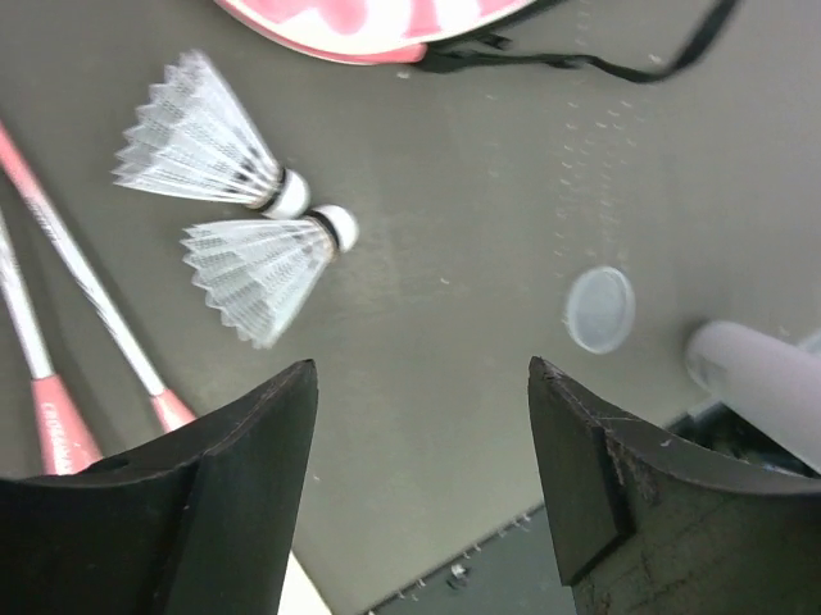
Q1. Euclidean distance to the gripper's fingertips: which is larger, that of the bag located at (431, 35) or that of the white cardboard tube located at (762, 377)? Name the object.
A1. The white cardboard tube

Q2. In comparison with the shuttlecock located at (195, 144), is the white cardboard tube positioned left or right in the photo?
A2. Right

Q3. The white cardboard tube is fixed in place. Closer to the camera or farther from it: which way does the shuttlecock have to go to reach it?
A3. Farther

